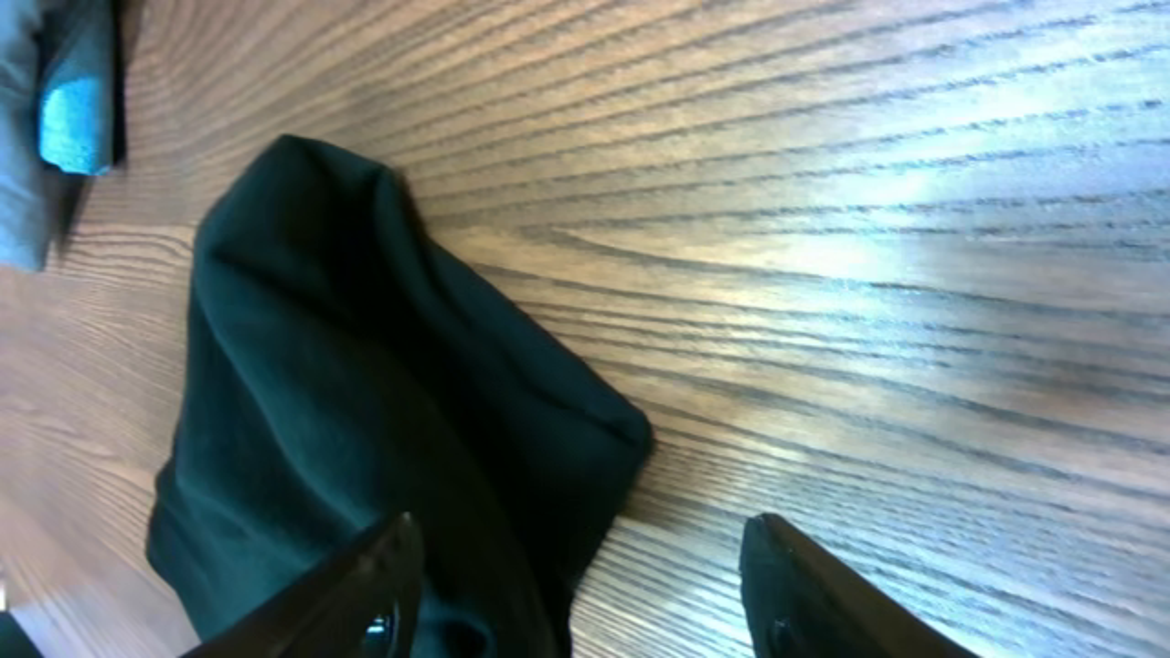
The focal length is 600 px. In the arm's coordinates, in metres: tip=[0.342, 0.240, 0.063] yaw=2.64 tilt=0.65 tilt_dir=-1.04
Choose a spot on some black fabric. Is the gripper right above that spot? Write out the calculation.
Black fabric: pixel (388, 399)
Going straight down, the gripper lands at: (731, 433)
Gap right in the image ≈ -0.089 m
Gap up in the image ≈ 0.005 m
Image right, in the arm's axes = (cos(yaw), sin(yaw)) = (cos(2.64), sin(2.64)) = (-0.877, 0.481)
Image up, in the arm's axes = (-sin(yaw), cos(yaw)) = (-0.481, -0.877)
Move = gap right · image right + gap up · image up = -0.089 · (-0.877, 0.481) + 0.005 · (-0.481, -0.877) = (0.076, -0.047) m
Target = tip + move = (0.342, 0.240) + (0.076, -0.047) = (0.418, 0.193) m
Length of the move = √(0.076² + (-0.047)²) = 0.089 m
Lined up (within 0.02 m)? 0.089 ≥ 0.02, so no
